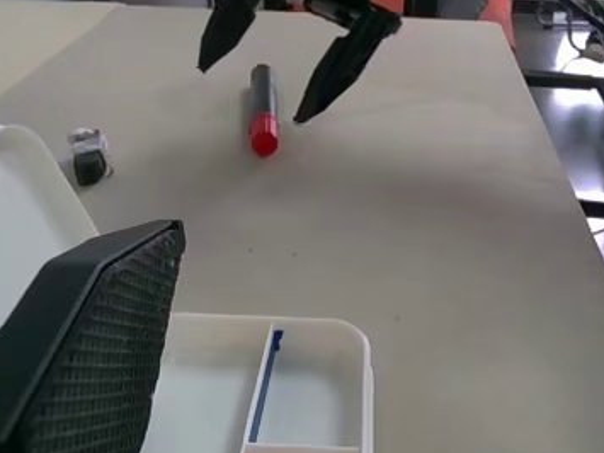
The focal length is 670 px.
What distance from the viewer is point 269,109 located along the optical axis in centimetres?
45.2

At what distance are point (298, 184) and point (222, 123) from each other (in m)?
0.107

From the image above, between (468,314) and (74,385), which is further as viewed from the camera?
(468,314)

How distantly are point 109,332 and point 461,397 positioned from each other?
198 mm

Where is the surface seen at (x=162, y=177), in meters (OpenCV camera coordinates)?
(-0.083, -0.029, 0.409)

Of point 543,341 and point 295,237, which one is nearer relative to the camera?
point 543,341

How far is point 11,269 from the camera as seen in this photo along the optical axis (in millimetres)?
197

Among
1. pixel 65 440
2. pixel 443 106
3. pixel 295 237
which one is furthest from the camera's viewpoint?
pixel 443 106

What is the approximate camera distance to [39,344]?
0.219ft

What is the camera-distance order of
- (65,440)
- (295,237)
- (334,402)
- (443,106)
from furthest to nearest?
(443,106) > (295,237) > (334,402) > (65,440)

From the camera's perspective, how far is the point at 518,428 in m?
0.236

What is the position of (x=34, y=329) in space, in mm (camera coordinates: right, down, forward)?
(-26, 10, 69)

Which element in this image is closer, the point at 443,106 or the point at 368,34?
the point at 368,34

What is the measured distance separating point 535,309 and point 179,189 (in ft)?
0.691

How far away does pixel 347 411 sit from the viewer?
0.241 m

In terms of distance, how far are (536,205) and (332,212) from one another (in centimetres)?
11.8

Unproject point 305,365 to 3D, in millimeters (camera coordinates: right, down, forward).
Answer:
(2, 54, 262)

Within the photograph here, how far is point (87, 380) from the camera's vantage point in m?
0.071

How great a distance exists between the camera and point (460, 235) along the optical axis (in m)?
0.347

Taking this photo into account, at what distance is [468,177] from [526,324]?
0.138 metres

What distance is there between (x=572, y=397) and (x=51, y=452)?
8.92 inches

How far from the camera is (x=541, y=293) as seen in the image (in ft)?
0.999

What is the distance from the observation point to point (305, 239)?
0.346 metres
